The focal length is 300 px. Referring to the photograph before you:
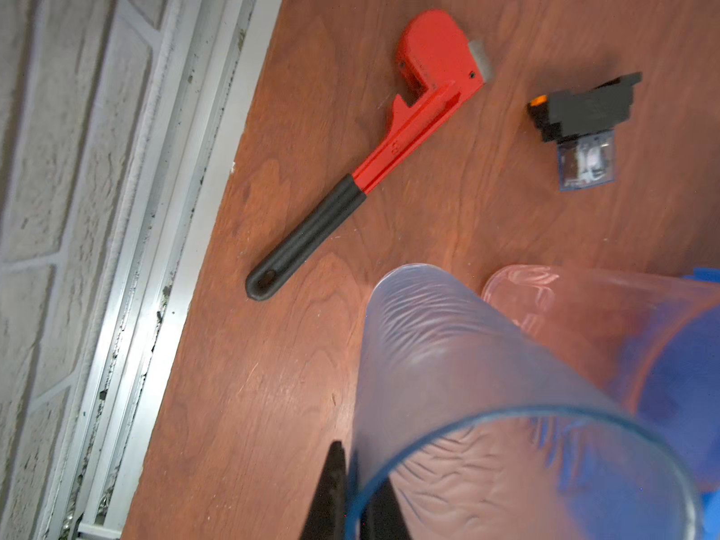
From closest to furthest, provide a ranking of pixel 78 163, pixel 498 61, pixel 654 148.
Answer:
pixel 78 163 → pixel 498 61 → pixel 654 148

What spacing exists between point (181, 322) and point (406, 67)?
25.0 centimetres

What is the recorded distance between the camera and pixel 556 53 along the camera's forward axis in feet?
0.76

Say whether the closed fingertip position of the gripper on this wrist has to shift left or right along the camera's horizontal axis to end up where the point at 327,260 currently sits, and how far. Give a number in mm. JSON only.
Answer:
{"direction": "left", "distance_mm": 24}

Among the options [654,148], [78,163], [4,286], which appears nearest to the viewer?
[4,286]

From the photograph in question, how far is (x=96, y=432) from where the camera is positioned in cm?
26.2

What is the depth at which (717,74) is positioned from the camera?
252mm

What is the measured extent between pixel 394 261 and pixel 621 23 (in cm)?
23.6

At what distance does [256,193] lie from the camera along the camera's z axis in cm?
22.4

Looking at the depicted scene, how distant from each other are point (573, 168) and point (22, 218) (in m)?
0.35

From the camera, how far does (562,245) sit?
10.21 inches

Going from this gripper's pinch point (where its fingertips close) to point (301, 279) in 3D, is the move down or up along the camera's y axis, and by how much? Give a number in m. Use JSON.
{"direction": "up", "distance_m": 0.046}

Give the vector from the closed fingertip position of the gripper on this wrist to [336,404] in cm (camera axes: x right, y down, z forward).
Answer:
(-1.8, 5.5, 16.5)

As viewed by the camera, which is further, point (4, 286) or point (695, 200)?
point (695, 200)

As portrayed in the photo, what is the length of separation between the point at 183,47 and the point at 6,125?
13.5 centimetres

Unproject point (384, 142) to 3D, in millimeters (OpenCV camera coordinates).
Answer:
(17, -81, 211)

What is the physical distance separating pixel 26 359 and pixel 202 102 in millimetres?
204

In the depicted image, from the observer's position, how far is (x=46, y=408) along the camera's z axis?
22.8 cm

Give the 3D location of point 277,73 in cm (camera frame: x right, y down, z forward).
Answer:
(-5.8, -12.7, 21.3)

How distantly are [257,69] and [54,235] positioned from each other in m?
0.16

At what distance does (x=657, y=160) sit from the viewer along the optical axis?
0.846 feet

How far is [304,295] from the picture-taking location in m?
0.24

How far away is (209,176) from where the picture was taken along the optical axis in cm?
23.1

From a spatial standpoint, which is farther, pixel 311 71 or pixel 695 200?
pixel 695 200

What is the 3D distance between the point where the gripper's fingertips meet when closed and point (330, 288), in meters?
0.15

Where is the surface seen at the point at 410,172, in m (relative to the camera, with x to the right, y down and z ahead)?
(0.038, -0.069, 0.234)

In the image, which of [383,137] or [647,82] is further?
[647,82]
